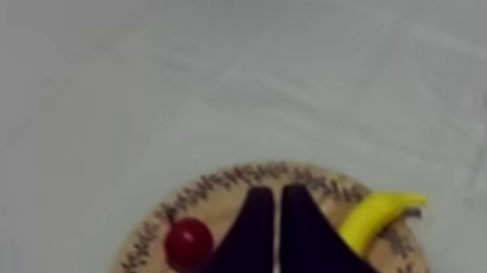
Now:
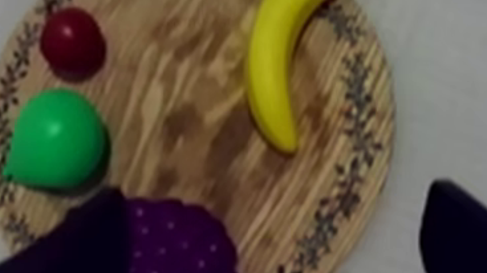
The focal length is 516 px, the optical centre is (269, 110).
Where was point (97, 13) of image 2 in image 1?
[210, 224]
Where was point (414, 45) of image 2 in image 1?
[450, 257]
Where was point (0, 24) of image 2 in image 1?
[121, 219]
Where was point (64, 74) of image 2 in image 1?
[178, 268]
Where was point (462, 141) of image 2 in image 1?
out of view
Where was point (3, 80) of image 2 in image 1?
[124, 264]
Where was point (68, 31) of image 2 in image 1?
[188, 236]
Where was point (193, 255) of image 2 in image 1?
out of view
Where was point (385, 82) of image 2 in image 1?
out of view
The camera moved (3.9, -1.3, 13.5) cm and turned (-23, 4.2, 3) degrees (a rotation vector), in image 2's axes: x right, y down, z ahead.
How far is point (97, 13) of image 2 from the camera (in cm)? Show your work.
Match in image 1: (210, 224)
Lens distortion: too large to triangulate
Depth: about 41.9 cm
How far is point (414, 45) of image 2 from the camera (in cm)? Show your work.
Match in image 1: (450, 257)
Lens distortion: too large to triangulate
Depth: about 37.8 cm
